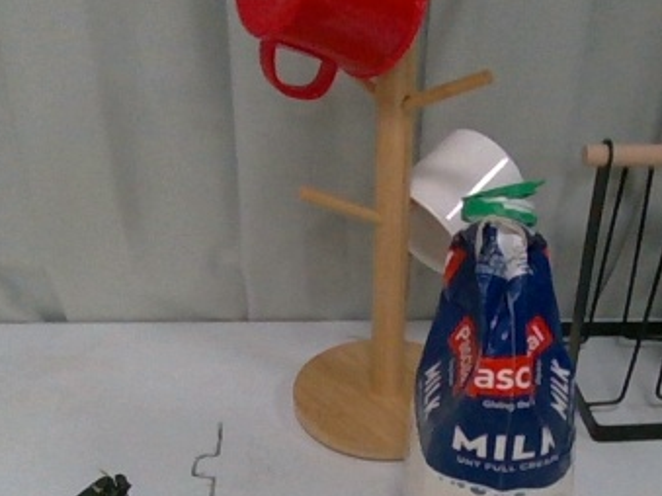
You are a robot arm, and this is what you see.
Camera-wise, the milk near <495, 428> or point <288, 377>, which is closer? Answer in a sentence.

It's the milk near <495, 428>.

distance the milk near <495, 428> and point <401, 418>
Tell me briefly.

20.3 cm or so.

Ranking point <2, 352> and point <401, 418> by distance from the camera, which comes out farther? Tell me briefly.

Looks like point <2, 352>.

